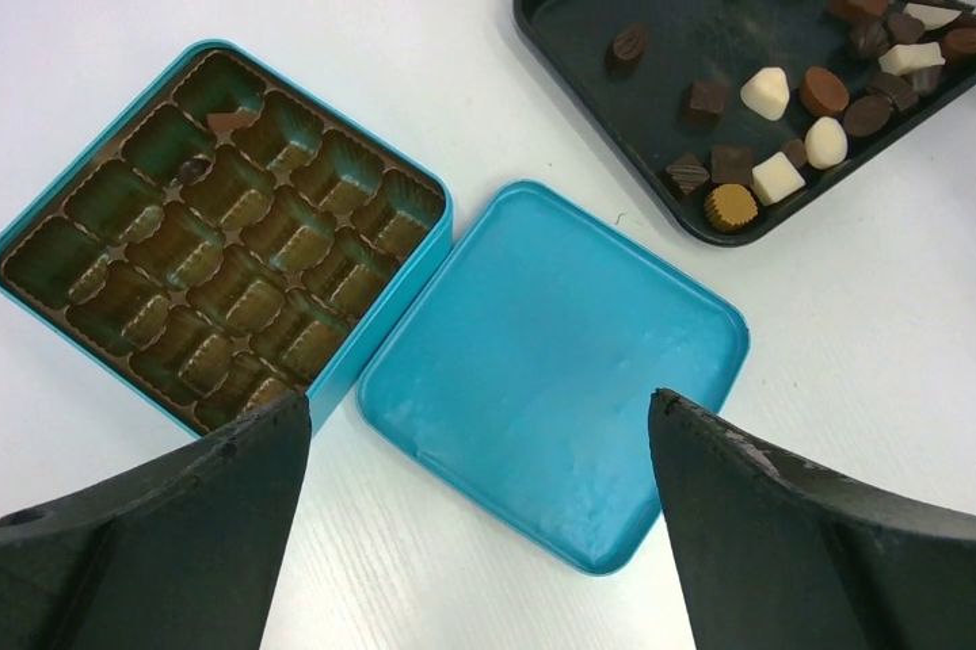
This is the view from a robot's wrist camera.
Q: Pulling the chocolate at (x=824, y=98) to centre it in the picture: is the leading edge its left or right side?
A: Left
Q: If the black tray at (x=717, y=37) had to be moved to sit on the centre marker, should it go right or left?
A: Left
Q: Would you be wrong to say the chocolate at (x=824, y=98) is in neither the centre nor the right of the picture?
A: Yes
